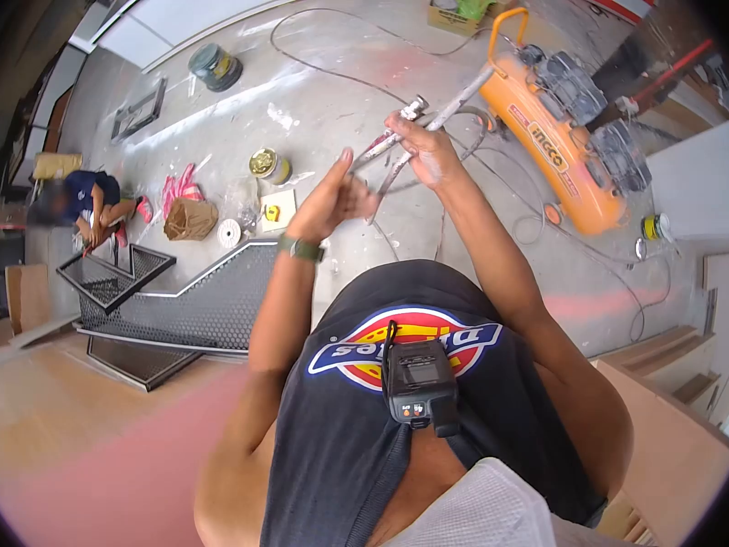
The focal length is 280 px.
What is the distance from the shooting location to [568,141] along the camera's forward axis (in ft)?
2.877

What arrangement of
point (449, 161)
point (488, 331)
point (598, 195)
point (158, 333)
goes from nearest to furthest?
point (488, 331), point (449, 161), point (598, 195), point (158, 333)

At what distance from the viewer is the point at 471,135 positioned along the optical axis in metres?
1.392

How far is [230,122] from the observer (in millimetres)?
1496

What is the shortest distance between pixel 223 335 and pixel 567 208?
2036 mm

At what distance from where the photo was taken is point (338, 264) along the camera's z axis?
59.45 inches

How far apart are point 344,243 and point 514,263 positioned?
1.194 metres

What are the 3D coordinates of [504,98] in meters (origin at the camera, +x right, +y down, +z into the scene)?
(0.693, -0.847, 1.037)

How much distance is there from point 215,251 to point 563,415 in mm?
1740

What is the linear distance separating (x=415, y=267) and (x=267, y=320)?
23.2 centimetres

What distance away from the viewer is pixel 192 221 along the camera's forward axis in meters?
1.330

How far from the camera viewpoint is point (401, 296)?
0.344 m

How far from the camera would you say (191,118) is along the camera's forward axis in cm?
152.3

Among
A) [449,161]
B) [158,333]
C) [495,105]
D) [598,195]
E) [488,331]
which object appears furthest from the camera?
[158,333]

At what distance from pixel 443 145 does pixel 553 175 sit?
1.099m

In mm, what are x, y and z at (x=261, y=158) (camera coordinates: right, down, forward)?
(-524, -592, 1288)

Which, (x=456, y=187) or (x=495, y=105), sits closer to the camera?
(x=456, y=187)

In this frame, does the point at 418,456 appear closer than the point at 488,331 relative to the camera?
Yes

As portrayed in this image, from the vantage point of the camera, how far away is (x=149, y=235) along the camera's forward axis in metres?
1.610

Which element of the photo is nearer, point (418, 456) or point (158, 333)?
point (418, 456)

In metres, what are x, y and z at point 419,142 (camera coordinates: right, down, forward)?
(0.072, -0.167, 0.326)

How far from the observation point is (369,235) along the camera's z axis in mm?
1479

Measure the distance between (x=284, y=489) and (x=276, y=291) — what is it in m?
0.273
